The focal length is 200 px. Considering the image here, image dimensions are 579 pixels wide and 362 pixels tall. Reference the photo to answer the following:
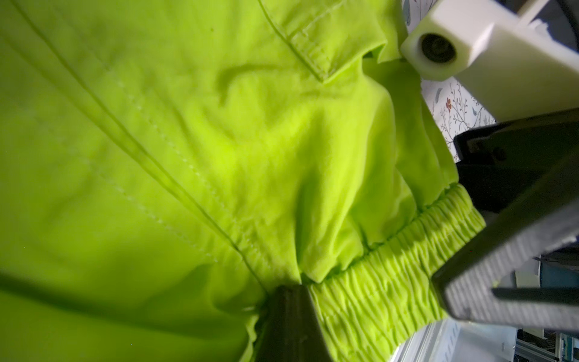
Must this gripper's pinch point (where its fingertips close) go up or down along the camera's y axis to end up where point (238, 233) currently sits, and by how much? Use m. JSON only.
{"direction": "up", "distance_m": 0.029}

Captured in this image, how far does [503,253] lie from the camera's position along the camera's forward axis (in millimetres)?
69

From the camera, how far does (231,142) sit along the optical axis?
0.079 metres

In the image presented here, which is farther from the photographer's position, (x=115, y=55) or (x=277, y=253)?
(x=277, y=253)

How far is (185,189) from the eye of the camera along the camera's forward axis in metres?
0.074

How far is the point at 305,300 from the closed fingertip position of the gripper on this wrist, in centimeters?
1.6

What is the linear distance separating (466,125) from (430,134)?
279 mm

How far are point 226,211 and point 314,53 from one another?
73mm

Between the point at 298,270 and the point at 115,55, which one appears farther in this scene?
the point at 298,270

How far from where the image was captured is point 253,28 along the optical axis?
0.080 meters

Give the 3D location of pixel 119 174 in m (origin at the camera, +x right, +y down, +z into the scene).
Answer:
(-0.052, -0.002, 0.062)

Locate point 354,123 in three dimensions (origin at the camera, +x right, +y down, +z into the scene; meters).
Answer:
(0.030, -0.025, 0.094)

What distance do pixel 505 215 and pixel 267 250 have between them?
0.092m

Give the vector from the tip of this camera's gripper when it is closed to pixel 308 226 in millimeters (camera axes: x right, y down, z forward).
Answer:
(9, -30, 2)

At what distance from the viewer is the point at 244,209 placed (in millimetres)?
88

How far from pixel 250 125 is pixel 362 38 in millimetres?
67

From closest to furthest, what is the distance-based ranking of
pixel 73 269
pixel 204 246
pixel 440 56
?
pixel 73 269 < pixel 204 246 < pixel 440 56

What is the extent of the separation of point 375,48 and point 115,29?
0.108 meters

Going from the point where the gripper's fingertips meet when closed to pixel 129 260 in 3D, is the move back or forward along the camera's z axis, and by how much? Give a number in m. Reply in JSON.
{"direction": "back", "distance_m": 0.027}

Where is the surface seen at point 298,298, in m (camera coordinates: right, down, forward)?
(0.003, 0.045, 0.082)

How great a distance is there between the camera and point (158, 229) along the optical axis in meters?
0.071

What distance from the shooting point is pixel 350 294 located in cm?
10.9

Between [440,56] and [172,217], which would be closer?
[172,217]

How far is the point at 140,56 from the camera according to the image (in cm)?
6.4

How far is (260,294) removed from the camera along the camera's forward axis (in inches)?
3.69

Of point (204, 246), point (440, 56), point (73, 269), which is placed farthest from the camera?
point (440, 56)
